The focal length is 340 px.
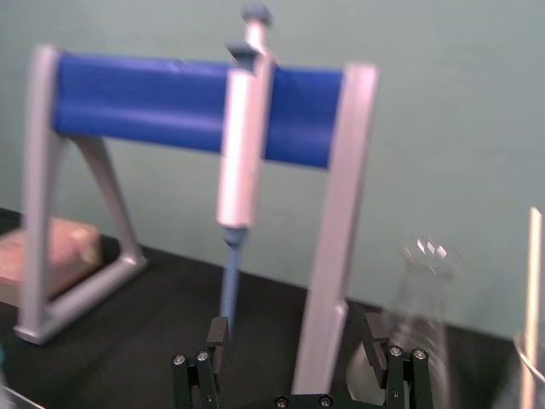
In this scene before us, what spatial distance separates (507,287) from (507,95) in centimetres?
33.5

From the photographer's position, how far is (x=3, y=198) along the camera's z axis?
3.506 feet

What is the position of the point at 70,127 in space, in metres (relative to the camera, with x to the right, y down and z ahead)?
(-0.184, -0.074, 0.298)

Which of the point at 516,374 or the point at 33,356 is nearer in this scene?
the point at 516,374

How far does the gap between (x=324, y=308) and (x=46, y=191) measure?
0.889 feet

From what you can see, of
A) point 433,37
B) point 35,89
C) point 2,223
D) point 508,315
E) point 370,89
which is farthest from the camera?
point 508,315

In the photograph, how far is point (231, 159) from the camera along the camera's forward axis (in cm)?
22.0

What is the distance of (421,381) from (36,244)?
33.4cm

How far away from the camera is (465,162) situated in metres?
0.552

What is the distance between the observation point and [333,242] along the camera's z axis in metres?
0.238

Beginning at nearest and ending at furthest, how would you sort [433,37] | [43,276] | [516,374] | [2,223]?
1. [516,374]
2. [43,276]
3. [433,37]
4. [2,223]

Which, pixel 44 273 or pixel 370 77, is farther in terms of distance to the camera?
pixel 44 273

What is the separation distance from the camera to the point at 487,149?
53.5 centimetres

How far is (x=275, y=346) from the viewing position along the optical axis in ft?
1.148

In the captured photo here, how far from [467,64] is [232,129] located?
1.519 ft

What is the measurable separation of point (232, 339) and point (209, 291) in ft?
0.288

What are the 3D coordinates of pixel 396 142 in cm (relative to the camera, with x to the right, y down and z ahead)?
(20.9, -11.7, 58.1)

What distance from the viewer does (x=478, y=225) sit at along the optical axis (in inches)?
22.80

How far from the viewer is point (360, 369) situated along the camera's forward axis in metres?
0.279

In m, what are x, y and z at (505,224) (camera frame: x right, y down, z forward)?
(0.390, 0.025, 0.564)

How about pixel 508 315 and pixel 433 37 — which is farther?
pixel 508 315

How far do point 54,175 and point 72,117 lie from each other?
5.9cm

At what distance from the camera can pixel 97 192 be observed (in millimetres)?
898
